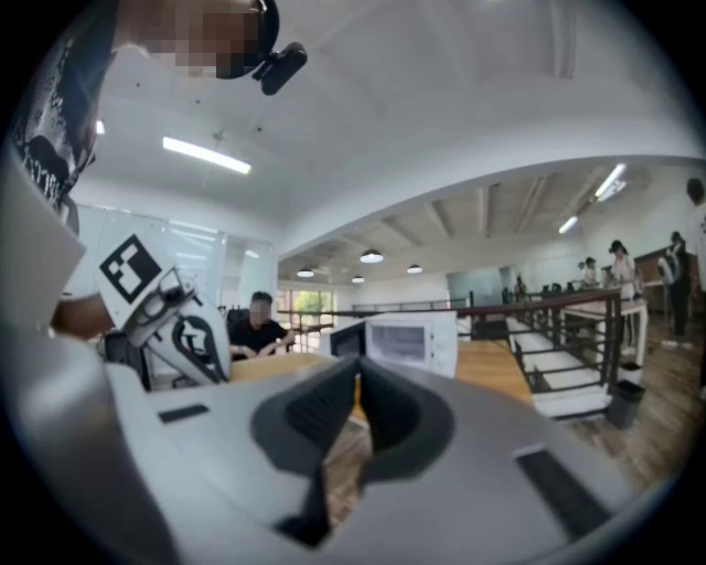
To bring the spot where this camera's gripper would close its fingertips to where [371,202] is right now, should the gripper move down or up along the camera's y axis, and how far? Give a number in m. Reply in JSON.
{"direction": "up", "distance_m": 0.992}

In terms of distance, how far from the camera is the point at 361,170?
205.7cm

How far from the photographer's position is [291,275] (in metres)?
5.745

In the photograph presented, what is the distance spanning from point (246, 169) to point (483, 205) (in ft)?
16.142

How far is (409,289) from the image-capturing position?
5.613 metres

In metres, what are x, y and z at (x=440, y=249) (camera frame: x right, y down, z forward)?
(2.882, -1.024, 5.311)

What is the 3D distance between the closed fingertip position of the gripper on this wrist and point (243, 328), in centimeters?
150.5

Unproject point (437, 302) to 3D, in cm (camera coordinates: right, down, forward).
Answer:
(265.1, 75.7, 512.7)

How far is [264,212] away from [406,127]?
2.981 metres

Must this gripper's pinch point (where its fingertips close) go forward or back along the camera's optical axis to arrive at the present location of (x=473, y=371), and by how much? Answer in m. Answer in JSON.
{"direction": "forward", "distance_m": 0.489}

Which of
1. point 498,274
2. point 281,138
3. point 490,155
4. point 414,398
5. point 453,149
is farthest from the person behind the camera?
point 498,274

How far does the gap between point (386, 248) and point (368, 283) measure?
4.672 feet

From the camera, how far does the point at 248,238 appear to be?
110.92 inches

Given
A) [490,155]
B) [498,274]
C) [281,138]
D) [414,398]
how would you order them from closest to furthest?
1. [414,398]
2. [490,155]
3. [281,138]
4. [498,274]

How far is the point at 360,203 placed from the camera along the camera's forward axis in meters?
2.020

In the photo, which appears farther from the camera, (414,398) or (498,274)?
(498,274)

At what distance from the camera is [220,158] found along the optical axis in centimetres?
140.7

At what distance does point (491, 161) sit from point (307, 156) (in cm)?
257.8

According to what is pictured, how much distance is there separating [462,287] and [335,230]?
4816mm

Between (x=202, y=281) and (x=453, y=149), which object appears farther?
(x=202, y=281)

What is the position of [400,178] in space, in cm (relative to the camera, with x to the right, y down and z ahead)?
(50.0, -114.2, 167.3)

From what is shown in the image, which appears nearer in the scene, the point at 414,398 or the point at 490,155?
the point at 414,398

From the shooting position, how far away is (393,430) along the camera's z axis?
0.222ft

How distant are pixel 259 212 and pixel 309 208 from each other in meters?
1.171

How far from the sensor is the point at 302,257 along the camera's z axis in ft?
19.499

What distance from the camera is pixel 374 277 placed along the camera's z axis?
617.6 cm

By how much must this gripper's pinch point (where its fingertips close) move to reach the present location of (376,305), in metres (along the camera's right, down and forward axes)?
(0.742, 0.864, 5.861)
